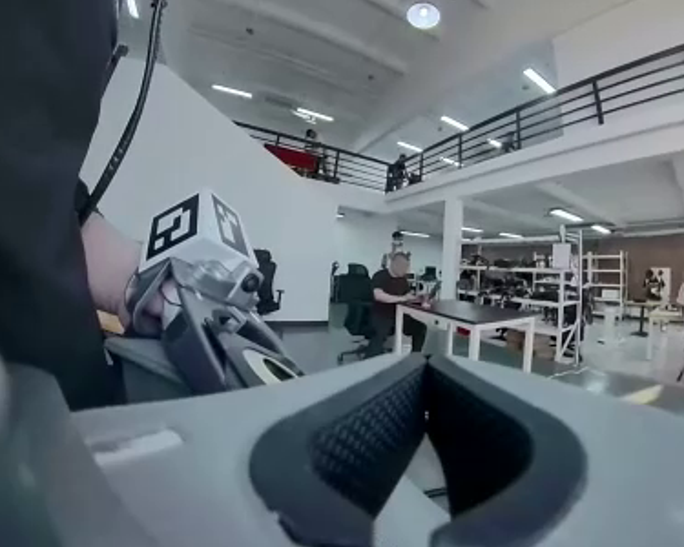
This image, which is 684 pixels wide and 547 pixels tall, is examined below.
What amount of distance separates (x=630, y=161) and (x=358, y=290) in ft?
11.00

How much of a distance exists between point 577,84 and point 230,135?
193.50 inches

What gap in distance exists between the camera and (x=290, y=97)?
7.24 metres

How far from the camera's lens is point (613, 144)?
5.761 feet

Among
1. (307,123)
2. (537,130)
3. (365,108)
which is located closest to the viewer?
(537,130)

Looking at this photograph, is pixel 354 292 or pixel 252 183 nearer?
pixel 354 292

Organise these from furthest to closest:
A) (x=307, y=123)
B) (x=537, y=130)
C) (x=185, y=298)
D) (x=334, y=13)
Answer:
(x=307, y=123)
(x=334, y=13)
(x=537, y=130)
(x=185, y=298)

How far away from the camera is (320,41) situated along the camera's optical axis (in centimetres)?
505.1

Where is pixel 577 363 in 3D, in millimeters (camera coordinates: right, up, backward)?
(2779, -1295, -2626)

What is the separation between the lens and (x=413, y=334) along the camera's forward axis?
292.6 cm

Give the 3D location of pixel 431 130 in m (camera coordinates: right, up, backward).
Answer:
(2.461, 4.186, -7.059)

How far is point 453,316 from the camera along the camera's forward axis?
208.0cm

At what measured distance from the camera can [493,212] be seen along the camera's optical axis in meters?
5.13

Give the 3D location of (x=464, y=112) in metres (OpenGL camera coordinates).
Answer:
(2.971, 4.140, -5.789)

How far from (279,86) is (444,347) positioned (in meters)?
7.61

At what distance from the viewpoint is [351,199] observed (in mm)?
6005

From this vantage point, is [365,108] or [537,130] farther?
[365,108]

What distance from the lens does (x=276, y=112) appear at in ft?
26.15

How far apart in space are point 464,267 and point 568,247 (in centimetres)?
174.7

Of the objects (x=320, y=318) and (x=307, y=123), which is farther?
(x=307, y=123)

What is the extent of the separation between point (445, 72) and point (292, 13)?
11.707 feet

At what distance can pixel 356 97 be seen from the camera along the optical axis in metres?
6.79

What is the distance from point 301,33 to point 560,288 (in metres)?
7.01
